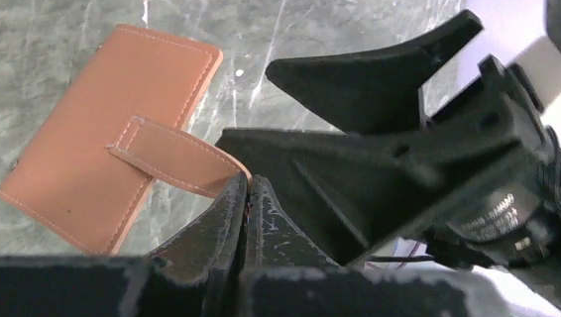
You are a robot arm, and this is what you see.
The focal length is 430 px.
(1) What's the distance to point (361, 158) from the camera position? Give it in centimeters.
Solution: about 17.0cm
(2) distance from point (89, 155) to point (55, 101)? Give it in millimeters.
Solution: about 74mm
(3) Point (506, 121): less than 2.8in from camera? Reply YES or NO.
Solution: NO
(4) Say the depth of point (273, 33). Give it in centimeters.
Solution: about 35.8cm
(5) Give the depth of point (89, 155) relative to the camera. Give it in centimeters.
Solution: about 18.3cm
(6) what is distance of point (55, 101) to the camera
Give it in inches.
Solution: about 9.2in
